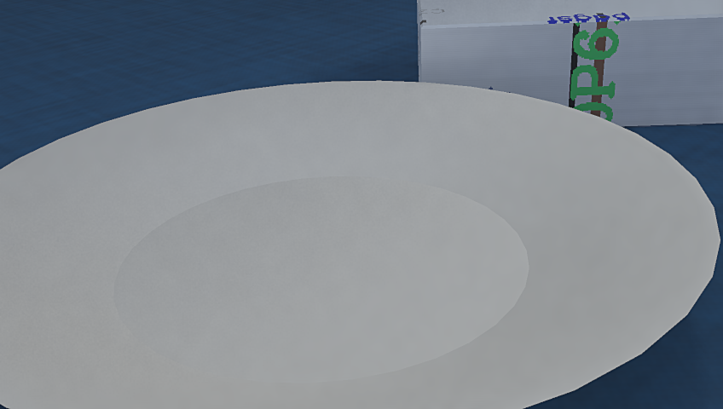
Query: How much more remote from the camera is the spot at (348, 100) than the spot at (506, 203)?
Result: approx. 4.2 cm
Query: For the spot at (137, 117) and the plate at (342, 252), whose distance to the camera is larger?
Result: the spot at (137, 117)
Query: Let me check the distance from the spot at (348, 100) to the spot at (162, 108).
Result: approx. 5.3 cm
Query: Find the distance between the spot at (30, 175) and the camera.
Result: approx. 20.6 cm
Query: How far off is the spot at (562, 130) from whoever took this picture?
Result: approx. 21.9 cm
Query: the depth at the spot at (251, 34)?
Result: approx. 39.8 cm
